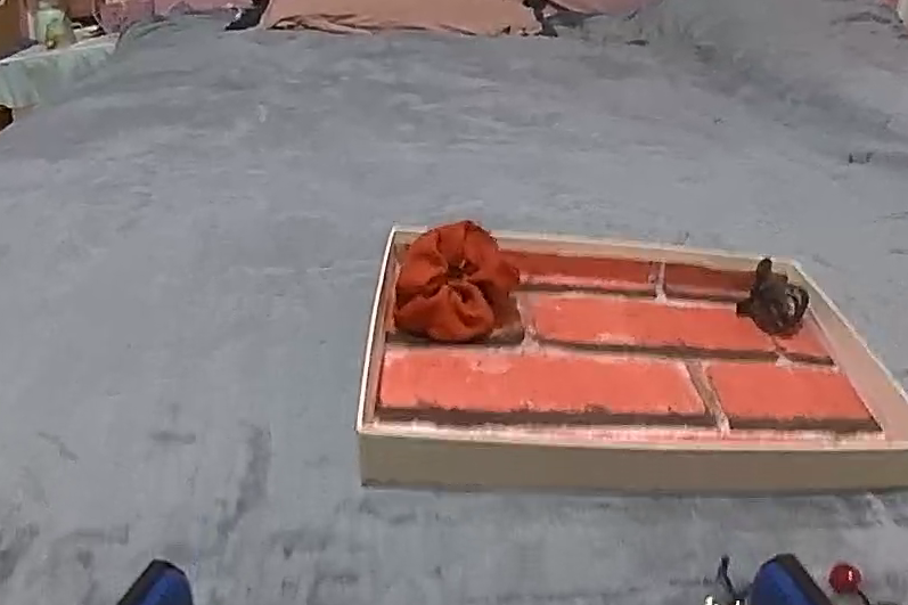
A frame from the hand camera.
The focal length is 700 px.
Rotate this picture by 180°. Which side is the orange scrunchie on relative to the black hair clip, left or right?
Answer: Right
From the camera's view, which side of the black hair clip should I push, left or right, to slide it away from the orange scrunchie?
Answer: Left
